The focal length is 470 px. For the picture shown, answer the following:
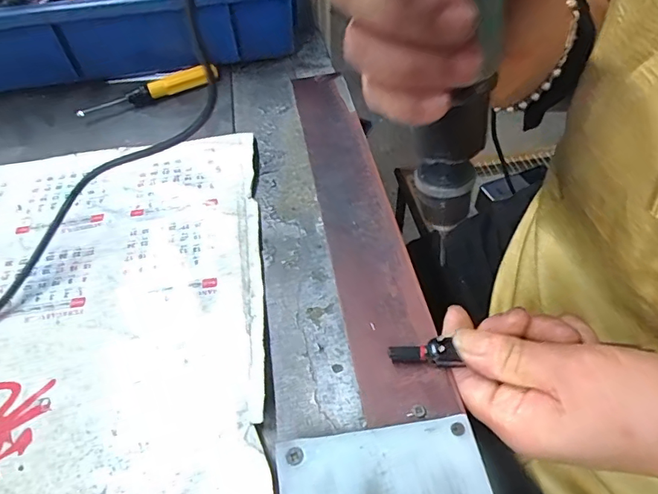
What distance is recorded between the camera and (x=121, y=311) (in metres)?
0.283

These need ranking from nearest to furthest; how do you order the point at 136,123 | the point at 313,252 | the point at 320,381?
the point at 320,381
the point at 313,252
the point at 136,123

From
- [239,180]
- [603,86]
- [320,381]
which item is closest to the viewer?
[603,86]

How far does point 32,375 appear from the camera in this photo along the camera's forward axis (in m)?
0.262

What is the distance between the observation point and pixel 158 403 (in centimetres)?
24.9

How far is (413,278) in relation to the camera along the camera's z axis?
28.7 centimetres

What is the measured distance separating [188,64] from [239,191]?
0.607 feet

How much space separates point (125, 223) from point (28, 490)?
171mm

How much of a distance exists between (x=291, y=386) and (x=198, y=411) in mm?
50

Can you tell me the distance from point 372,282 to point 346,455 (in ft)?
0.341

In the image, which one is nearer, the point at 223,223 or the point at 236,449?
the point at 236,449

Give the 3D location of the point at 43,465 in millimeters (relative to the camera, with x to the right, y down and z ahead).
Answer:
(-142, 108, 232)

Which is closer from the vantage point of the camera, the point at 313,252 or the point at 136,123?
the point at 313,252

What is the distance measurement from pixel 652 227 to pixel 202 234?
259mm

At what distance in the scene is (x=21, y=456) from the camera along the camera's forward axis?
236 millimetres

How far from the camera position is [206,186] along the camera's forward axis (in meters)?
0.352

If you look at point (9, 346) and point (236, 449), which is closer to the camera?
point (236, 449)

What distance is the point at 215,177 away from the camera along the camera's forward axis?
1.166ft

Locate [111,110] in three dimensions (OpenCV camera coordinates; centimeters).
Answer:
(-19.4, -12.2, 41.8)

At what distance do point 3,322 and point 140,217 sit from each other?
4.15 inches

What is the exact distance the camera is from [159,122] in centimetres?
40.9

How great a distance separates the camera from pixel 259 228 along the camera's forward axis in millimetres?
320

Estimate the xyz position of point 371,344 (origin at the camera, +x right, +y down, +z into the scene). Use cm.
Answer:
(2.4, 5.5, 26.3)
